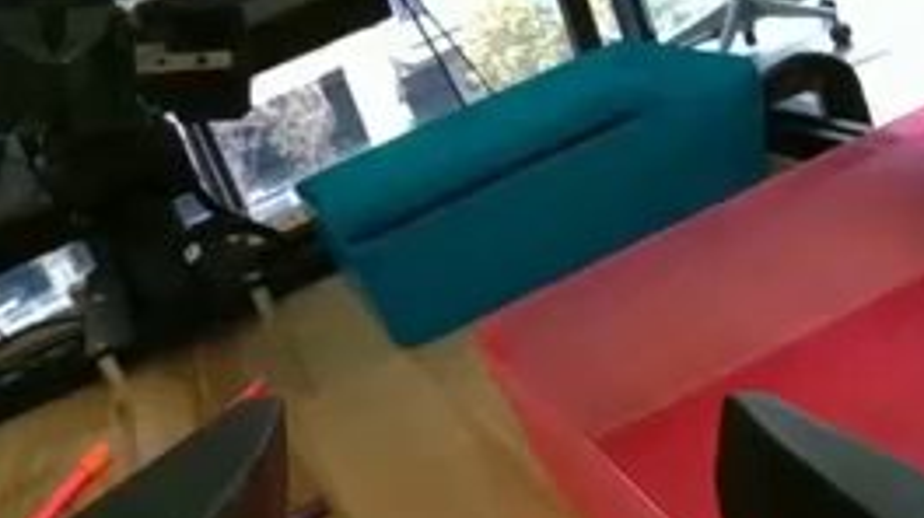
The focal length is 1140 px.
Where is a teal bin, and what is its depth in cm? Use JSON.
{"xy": [603, 152], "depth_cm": 62.5}
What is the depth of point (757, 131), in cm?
65.0
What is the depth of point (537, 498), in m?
0.44
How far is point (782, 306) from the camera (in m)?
0.48
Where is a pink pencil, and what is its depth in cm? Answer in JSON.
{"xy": [96, 456], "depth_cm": 62.3}
